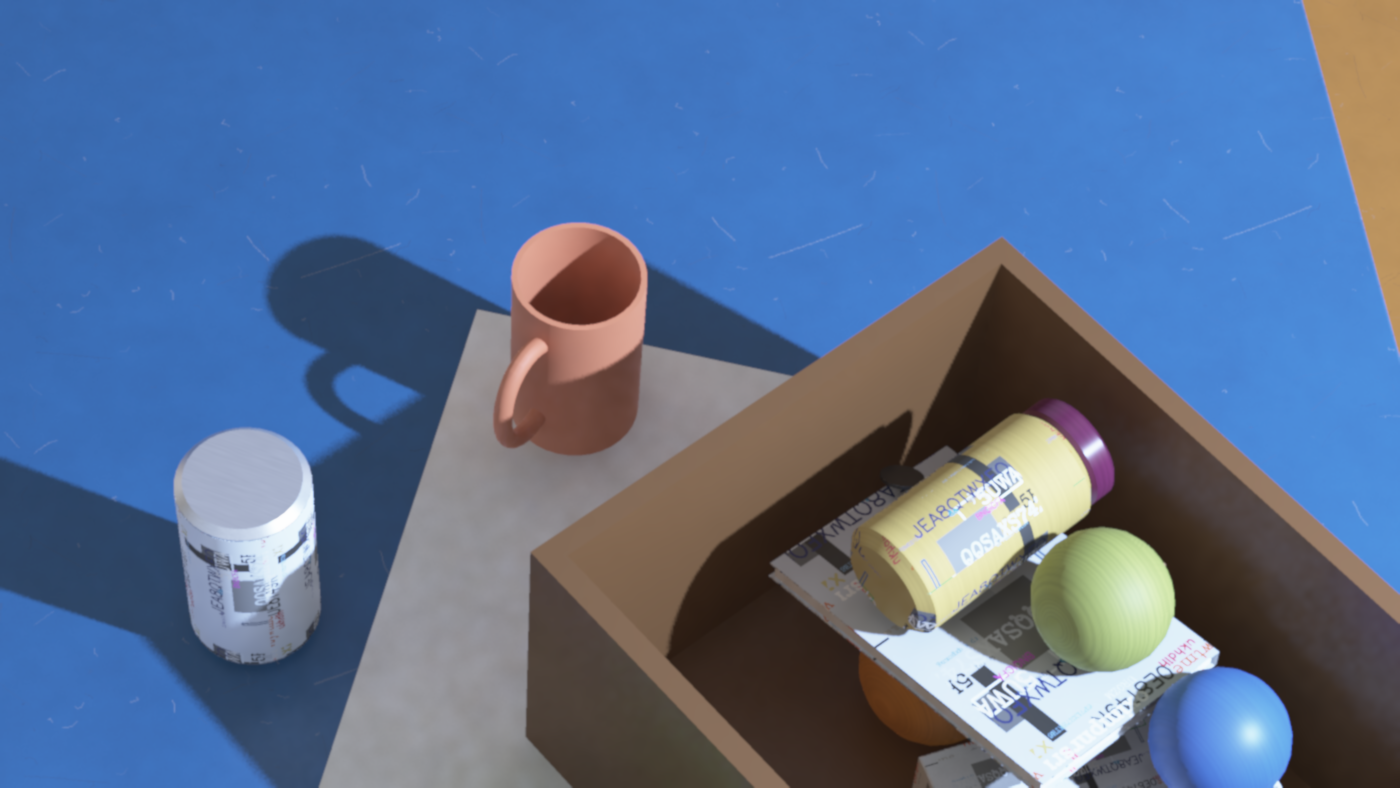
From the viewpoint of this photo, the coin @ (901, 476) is 1.63 metres away.
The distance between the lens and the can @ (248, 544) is 1.56 metres.
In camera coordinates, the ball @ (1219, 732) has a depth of 1.50 metres.
